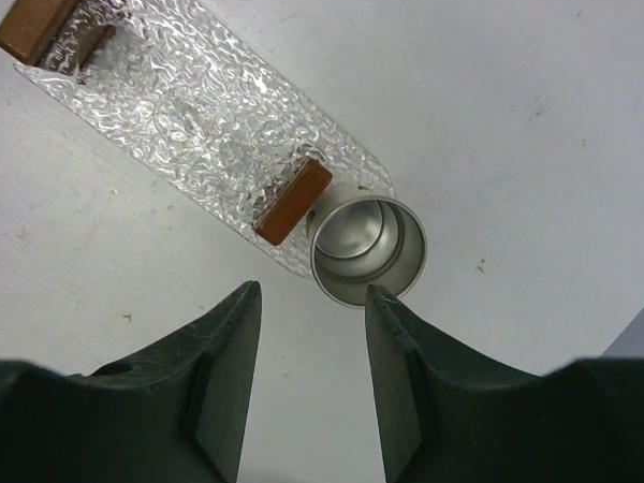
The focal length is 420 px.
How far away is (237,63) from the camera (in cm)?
30.9

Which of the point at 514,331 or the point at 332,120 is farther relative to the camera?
the point at 514,331

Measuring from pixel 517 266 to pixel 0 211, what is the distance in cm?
43.6

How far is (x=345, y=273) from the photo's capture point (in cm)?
34.9

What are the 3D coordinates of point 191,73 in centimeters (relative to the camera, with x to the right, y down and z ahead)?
(-9.5, -12.3, 30.6)

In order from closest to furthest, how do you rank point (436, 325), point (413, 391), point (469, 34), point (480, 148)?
point (413, 391) → point (469, 34) → point (480, 148) → point (436, 325)

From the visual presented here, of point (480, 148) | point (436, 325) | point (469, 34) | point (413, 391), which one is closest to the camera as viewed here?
point (413, 391)

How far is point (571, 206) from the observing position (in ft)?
1.261

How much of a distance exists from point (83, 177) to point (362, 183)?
0.217m

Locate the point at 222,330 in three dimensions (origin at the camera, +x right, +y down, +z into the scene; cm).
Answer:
(-2.3, 2.0, 9.7)

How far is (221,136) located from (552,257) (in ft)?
1.039

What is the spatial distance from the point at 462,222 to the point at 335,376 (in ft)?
0.599

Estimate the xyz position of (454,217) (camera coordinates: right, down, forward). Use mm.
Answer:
(116, -21, 370)

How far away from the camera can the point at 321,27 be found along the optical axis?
0.313m

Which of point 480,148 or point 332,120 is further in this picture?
point 480,148

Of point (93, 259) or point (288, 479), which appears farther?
point (288, 479)

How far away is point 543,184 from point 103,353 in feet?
1.350

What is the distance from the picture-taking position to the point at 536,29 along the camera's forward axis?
0.336m

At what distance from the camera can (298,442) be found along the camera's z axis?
41.2 cm

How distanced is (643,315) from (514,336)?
0.143m

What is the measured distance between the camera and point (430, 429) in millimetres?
67

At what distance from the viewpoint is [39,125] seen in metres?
0.303

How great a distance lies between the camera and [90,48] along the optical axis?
275mm
